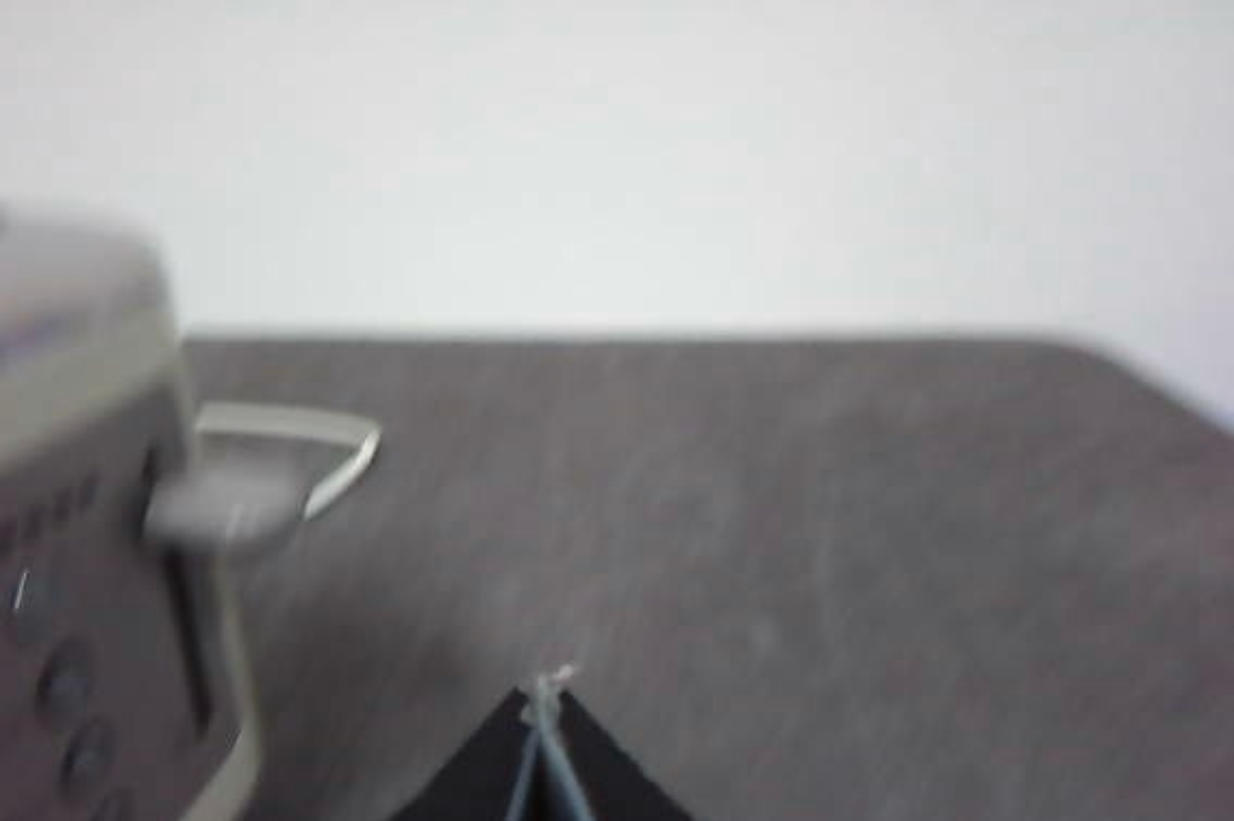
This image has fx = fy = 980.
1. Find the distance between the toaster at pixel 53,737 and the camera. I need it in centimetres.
19.5 cm
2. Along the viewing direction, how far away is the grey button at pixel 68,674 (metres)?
0.197 m
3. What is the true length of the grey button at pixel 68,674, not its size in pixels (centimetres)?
1.8 cm
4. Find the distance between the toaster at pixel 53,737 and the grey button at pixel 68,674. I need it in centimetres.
1.3 cm
